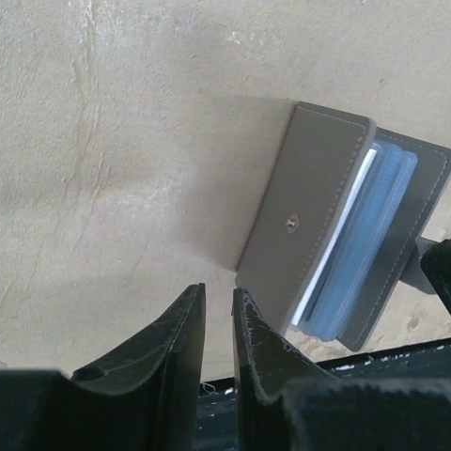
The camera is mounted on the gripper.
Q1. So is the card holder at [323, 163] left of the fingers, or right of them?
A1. Hmm, right.

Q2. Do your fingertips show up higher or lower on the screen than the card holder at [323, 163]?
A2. The fingertips are lower in the picture.

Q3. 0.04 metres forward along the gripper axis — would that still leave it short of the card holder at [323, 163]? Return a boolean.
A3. true

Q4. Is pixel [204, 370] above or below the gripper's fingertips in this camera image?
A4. In the camera image, pixel [204, 370] is below the gripper's fingertips.

